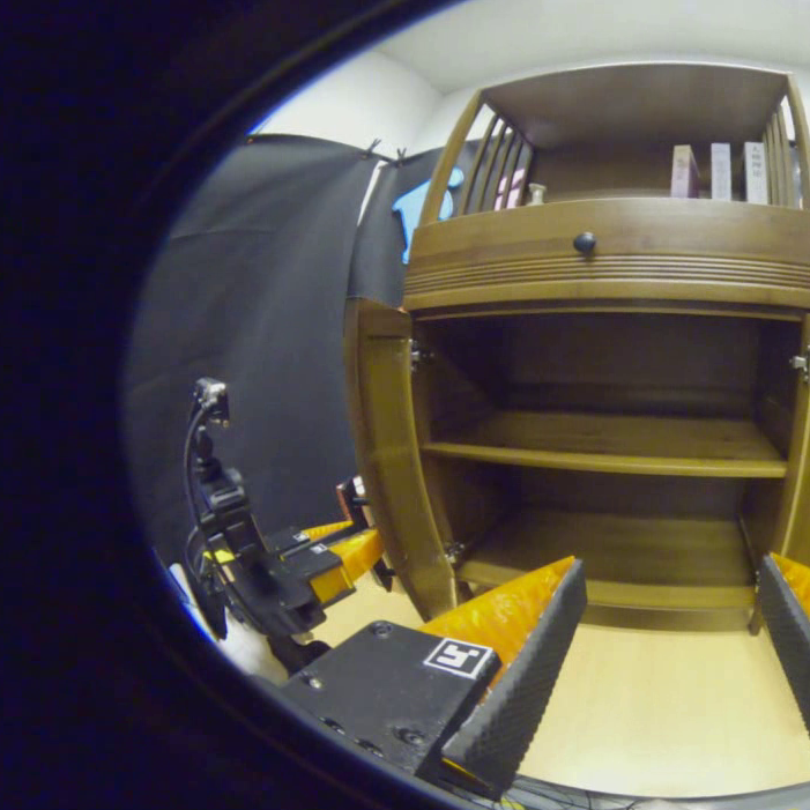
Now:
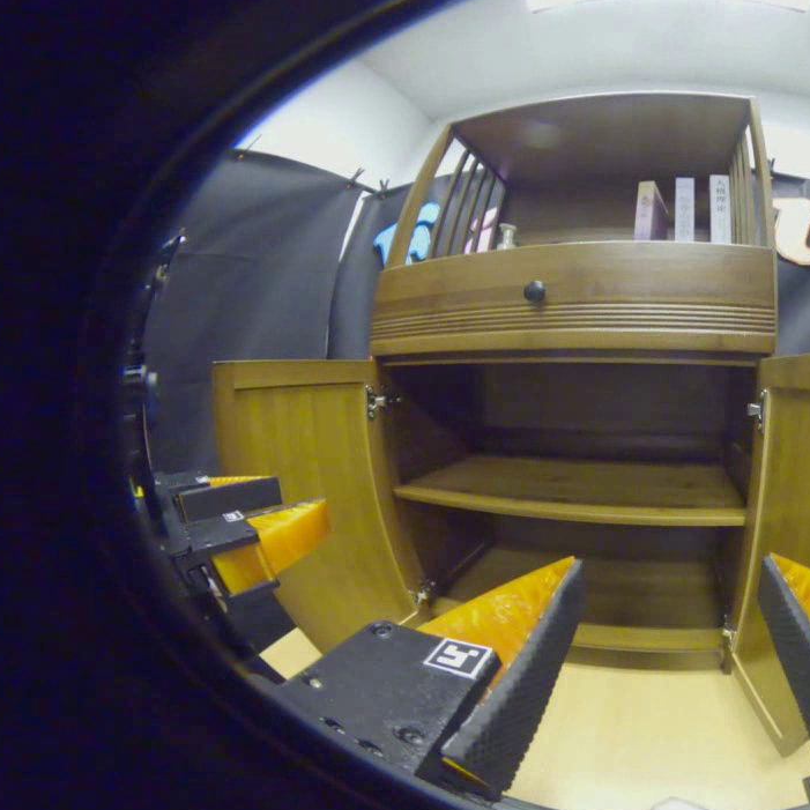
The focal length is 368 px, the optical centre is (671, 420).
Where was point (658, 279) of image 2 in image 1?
[706, 233]
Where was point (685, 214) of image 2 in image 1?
[721, 177]
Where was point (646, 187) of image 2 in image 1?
[681, 151]
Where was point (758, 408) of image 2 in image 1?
[804, 361]
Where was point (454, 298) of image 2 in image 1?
[497, 251]
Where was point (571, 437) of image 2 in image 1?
[602, 394]
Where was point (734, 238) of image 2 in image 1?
[771, 201]
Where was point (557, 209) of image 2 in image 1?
[588, 171]
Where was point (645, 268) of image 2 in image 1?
[693, 223]
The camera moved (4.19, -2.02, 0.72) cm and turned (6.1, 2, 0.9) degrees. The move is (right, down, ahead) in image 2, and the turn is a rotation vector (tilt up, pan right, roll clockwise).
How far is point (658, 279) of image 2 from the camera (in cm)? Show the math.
Match in image 1: (706, 233)
Lens distortion: too large to triangulate
Depth ≈ 40.6 cm
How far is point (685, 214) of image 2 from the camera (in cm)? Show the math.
Match in image 1: (721, 177)
Lens distortion: too large to triangulate
Depth ≈ 59.9 cm
